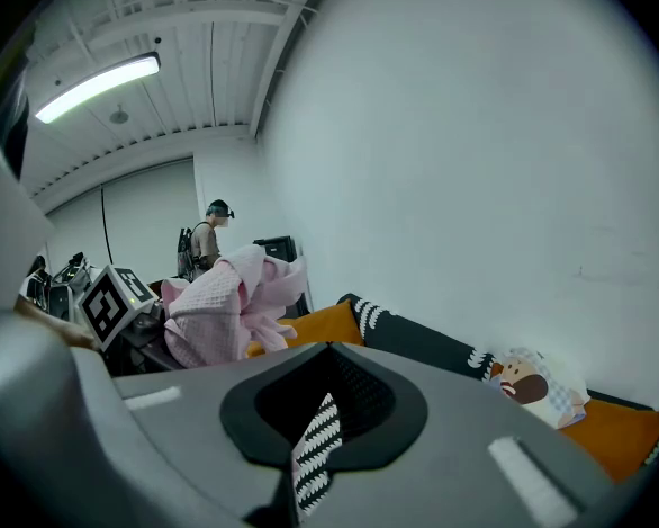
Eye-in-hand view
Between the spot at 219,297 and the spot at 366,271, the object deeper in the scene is the spot at 366,271.
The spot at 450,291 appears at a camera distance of 48.2cm.
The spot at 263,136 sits 210.2cm from the camera.
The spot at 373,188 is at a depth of 68.0cm.
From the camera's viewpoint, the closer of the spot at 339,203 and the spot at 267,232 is the spot at 339,203.
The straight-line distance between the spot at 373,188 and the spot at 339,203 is 28.6cm.
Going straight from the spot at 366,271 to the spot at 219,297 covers 77.6cm.
